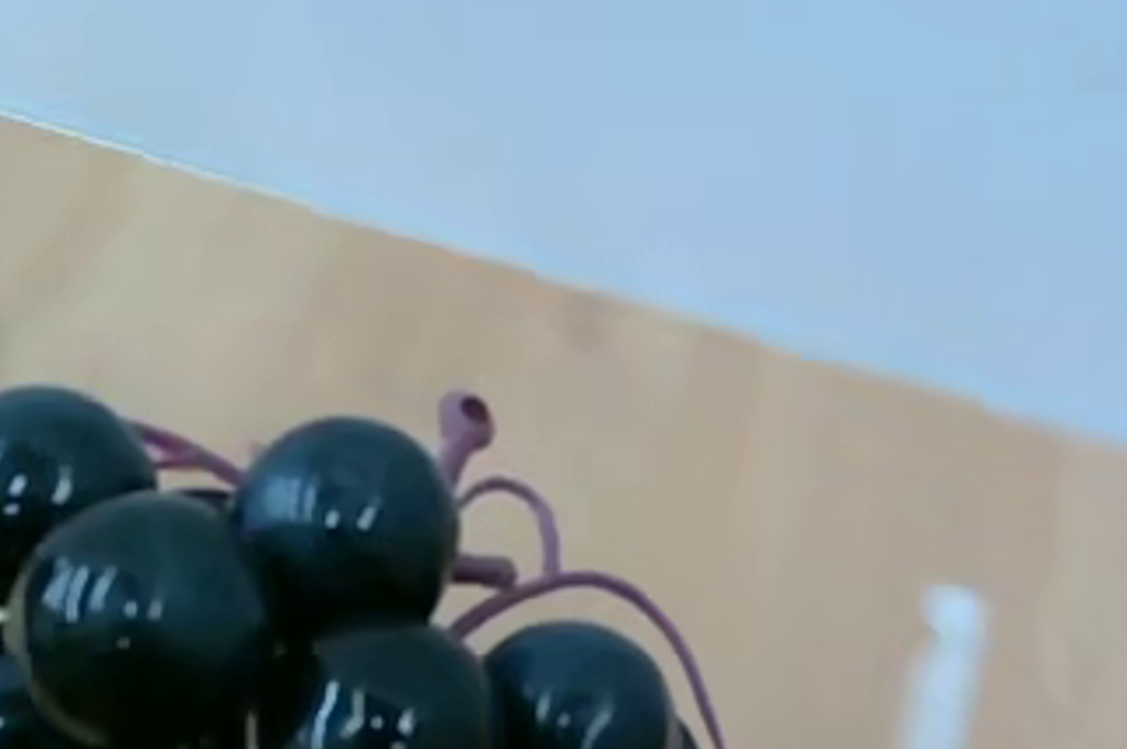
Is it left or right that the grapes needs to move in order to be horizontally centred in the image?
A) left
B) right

B

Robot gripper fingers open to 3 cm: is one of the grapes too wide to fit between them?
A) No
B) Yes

A

